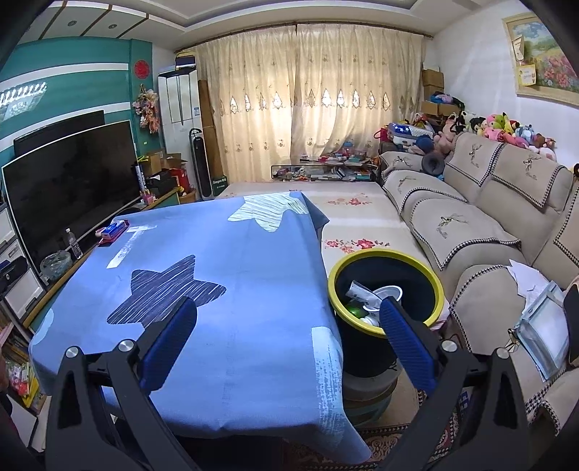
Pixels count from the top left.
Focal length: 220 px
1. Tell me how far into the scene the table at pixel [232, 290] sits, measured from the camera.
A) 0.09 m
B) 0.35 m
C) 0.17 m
B
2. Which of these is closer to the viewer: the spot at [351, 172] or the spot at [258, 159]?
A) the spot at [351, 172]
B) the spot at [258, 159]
A
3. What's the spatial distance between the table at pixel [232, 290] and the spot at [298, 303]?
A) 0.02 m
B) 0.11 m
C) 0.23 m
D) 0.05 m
B
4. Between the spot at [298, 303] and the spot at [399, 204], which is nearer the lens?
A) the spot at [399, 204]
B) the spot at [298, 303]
B
